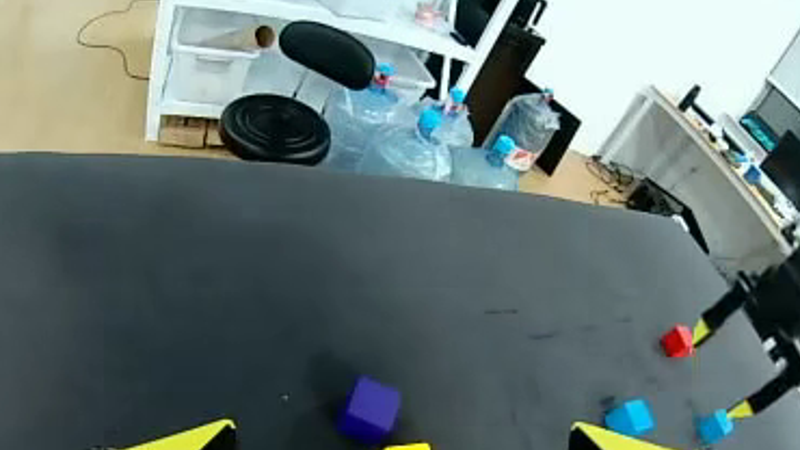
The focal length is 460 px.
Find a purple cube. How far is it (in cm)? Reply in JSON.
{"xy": [375, 405], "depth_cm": 27.5}
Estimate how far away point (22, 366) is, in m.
0.208
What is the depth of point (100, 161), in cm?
34.4
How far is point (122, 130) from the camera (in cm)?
137.8
